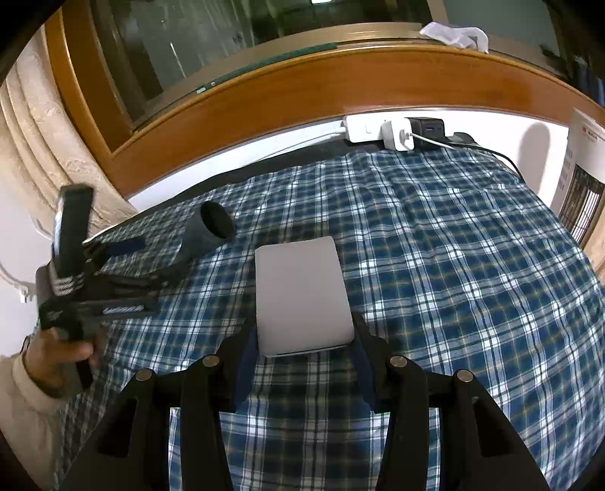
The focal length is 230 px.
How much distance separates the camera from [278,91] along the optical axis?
0.287 m

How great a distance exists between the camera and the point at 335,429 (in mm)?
105

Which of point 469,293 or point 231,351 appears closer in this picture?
point 231,351

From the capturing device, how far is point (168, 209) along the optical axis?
1.286 feet

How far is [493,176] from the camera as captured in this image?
206mm

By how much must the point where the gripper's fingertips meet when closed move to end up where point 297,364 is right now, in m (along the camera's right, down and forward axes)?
(-0.005, 0.034, 0.010)

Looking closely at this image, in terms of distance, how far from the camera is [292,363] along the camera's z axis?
141 millimetres

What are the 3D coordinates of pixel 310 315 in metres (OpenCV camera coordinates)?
(0.003, 0.027, 0.105)

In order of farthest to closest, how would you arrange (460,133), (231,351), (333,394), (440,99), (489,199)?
(460,133) → (440,99) → (489,199) → (333,394) → (231,351)

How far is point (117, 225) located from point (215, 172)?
0.345 metres

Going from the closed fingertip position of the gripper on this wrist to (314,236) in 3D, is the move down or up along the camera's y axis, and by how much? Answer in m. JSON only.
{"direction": "up", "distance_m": 0.055}

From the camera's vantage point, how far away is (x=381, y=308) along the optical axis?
0.150 m

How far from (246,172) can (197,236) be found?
185 mm

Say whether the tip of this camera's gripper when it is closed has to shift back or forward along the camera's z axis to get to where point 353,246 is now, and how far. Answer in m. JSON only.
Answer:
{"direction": "forward", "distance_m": 0.067}

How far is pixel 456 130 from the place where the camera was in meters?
0.303

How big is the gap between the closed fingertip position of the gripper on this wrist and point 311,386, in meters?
0.044

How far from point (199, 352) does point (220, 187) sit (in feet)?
0.948

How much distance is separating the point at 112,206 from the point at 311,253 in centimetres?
58.0

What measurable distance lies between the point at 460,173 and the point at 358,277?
202 mm

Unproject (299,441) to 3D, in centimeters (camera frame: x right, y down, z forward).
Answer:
(-0.3, 10.8, 10.3)

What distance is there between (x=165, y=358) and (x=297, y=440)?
136 mm

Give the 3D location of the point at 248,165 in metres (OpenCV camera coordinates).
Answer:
(-0.097, -0.156, 0.375)

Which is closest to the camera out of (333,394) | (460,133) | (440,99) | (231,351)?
(231,351)

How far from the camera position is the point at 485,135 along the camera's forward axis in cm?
29.8

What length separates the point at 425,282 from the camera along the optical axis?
0.500 feet

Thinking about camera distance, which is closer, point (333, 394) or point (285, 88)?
point (333, 394)

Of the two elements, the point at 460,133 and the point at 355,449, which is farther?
the point at 460,133
